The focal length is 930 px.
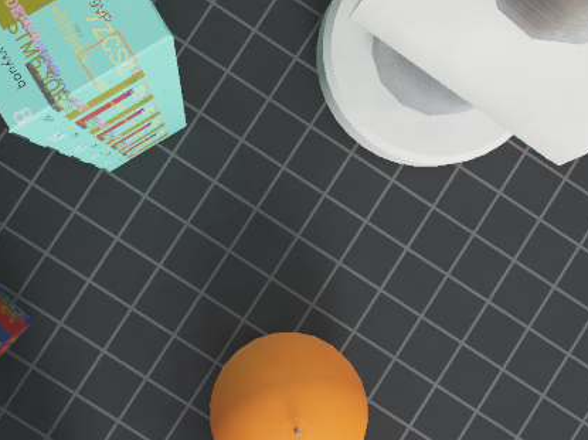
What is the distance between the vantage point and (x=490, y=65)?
343 millimetres

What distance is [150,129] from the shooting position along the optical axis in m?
0.429

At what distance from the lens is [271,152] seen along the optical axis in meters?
0.525

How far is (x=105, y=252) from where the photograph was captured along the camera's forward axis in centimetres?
51.6

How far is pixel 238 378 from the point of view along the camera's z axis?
0.465 meters

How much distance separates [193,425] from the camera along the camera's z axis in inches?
20.58

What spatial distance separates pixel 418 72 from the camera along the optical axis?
428 mm

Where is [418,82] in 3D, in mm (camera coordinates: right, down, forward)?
(59, -65, 440)

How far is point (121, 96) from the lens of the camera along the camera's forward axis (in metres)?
0.288

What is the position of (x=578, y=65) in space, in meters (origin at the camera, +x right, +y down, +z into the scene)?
(0.101, -0.055, 0.332)

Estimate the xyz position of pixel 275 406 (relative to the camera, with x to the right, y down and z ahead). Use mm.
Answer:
(-9, 90, 453)

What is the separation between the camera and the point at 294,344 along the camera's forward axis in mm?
473

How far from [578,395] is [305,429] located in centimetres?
18.3
